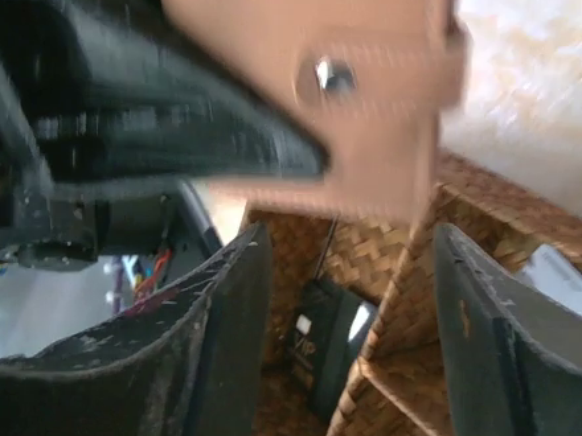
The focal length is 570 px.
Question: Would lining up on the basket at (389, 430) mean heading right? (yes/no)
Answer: yes

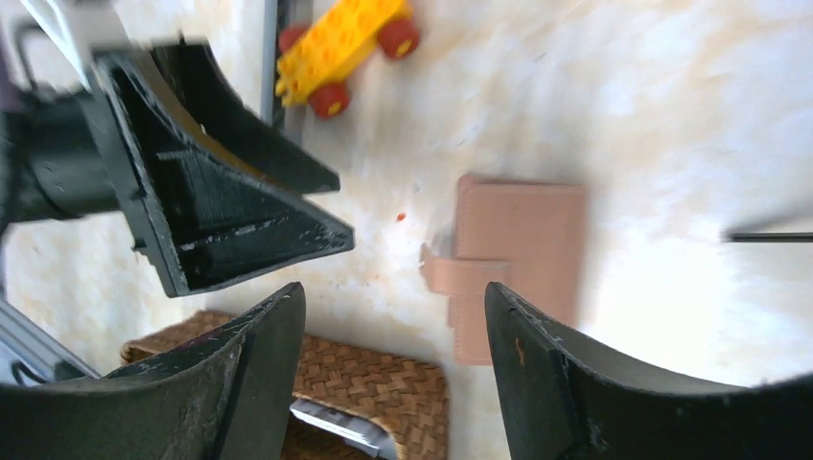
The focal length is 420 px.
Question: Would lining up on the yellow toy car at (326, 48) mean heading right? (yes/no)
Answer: no

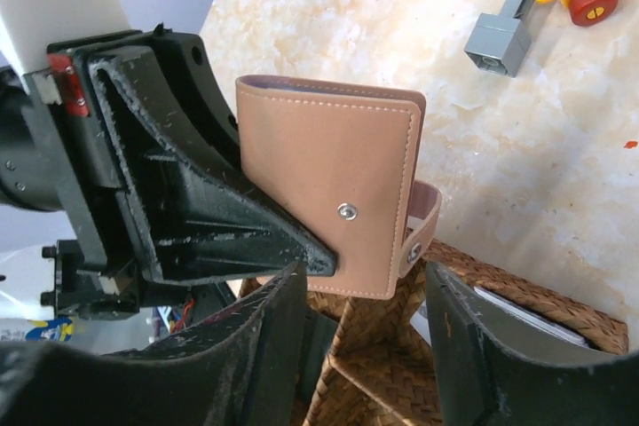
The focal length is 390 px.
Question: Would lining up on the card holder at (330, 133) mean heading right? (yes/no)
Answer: no

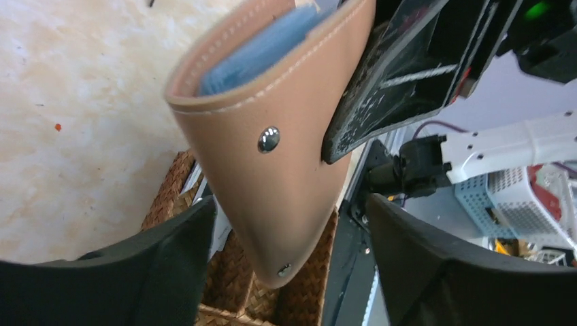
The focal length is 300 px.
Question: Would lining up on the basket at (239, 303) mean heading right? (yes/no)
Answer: no

